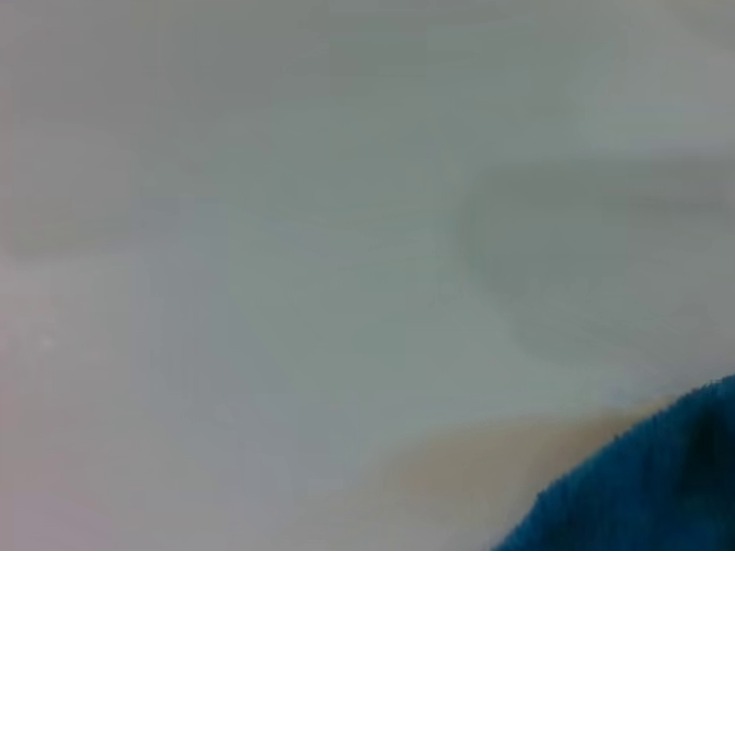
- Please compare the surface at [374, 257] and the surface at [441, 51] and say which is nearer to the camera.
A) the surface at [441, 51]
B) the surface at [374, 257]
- B
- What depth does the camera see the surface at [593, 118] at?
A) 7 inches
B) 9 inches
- B
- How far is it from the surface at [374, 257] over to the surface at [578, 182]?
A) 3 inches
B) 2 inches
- B
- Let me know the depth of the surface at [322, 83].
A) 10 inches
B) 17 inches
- A
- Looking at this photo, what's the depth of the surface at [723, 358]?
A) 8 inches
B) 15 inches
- A
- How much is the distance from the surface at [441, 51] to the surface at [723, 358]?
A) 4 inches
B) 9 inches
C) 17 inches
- A
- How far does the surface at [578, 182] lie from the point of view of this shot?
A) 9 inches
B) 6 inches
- A
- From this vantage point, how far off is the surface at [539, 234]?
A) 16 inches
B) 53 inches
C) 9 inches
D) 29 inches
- C
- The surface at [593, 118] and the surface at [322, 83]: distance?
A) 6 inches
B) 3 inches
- B
